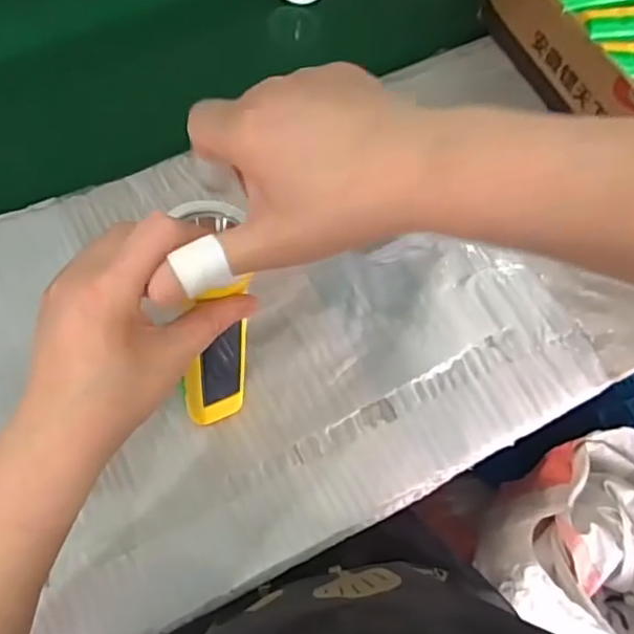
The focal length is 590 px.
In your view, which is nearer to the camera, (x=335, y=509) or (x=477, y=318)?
(x=335, y=509)

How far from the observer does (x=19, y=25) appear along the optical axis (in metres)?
0.63

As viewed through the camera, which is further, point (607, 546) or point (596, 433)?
point (596, 433)

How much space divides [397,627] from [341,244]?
166 mm

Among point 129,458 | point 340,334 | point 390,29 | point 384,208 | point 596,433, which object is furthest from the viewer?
point 596,433

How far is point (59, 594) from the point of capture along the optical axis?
1.165ft

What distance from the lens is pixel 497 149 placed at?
23.6cm

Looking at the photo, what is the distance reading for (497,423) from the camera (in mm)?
464

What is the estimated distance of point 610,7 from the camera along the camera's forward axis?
588 mm

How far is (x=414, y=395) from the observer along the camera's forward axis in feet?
1.50

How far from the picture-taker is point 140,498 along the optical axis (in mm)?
388

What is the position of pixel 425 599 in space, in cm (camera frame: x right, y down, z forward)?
(4.9, 13.4, 27.7)

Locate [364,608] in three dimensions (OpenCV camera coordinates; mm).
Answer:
(21, 139, 275)

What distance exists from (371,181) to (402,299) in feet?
0.84

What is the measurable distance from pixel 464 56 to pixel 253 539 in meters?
0.49

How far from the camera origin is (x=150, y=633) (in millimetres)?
365

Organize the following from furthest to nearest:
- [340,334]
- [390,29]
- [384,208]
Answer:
[390,29], [340,334], [384,208]

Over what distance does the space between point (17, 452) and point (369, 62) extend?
60.6cm

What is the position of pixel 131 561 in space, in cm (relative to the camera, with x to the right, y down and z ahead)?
(-12.7, 16.7, 37.6)

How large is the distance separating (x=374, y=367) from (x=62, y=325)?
26.5 centimetres

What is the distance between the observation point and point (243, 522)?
1.305 ft

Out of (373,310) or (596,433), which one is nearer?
(373,310)

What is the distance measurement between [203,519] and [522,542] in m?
0.44
